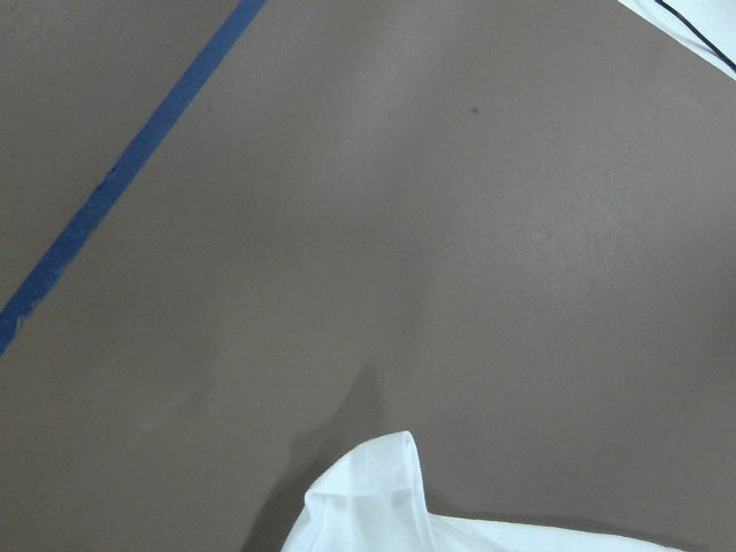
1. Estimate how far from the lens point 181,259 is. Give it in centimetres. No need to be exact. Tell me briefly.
That's 23 cm.
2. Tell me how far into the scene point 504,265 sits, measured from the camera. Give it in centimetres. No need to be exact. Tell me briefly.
The camera is 26 cm from point 504,265.
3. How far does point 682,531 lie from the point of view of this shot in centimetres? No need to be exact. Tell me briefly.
25 cm, roughly.
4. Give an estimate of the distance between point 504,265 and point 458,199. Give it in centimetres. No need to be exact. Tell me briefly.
I get 4 cm.
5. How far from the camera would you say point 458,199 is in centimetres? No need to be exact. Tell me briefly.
That's 26 cm.
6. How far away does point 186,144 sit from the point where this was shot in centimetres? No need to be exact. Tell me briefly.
It's 24 cm away.
